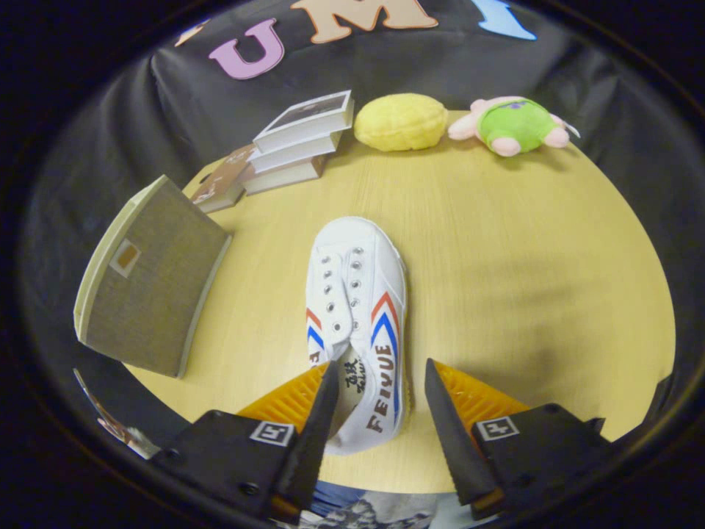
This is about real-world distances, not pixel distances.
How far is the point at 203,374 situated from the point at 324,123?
0.469 meters

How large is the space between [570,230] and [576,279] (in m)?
0.085

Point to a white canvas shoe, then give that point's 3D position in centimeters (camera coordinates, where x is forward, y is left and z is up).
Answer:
(355,279), at (20.5, -0.2, -1.5)

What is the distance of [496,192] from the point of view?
0.274 meters

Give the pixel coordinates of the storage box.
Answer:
[145, 283]

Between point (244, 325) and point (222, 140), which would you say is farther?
point (222, 140)

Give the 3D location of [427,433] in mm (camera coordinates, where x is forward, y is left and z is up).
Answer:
(144, -56, -160)

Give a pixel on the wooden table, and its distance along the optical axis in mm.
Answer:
(531,279), 194 mm

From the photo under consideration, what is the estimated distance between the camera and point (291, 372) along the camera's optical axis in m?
0.214

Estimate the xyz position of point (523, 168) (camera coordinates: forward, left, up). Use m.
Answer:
(0.290, -0.272, 0.187)

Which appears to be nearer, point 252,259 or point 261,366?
point 261,366

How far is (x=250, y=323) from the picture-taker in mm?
265

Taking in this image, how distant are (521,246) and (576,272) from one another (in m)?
0.077

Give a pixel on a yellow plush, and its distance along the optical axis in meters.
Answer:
[401,121], 0.314 meters

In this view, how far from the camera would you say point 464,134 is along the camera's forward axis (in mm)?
324

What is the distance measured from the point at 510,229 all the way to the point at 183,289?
0.444 metres

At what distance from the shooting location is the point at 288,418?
82 millimetres

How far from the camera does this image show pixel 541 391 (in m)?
0.130

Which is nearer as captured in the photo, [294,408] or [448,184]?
[294,408]

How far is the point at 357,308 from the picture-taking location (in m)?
0.189

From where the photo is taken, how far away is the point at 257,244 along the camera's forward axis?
348 millimetres
